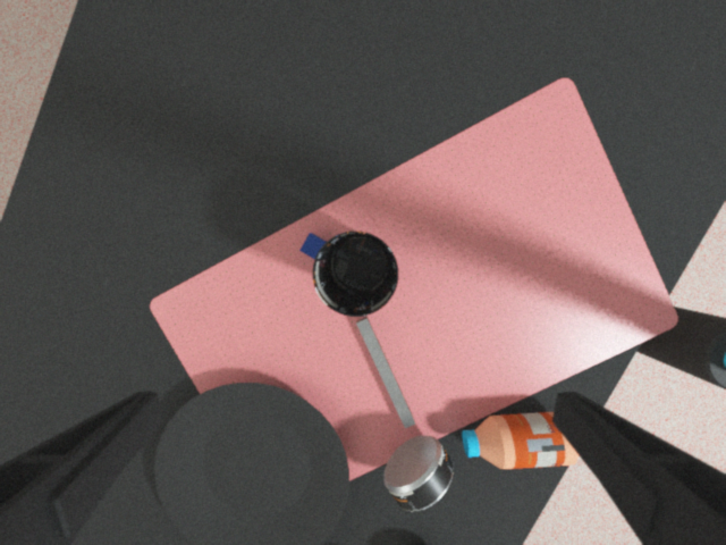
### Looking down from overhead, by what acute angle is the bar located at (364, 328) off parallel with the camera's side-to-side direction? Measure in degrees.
66°.

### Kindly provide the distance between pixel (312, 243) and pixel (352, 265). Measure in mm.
58 mm.

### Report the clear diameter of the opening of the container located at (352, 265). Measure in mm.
77 mm.

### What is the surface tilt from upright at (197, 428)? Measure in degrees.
69°.

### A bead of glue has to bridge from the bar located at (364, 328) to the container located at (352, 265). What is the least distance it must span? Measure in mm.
35 mm.

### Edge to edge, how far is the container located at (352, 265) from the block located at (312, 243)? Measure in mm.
12 mm.

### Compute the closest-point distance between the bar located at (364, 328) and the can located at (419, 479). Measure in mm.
19 mm.

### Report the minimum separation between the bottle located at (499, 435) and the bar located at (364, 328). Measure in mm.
61 mm.

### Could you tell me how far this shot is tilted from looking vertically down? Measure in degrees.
6°.

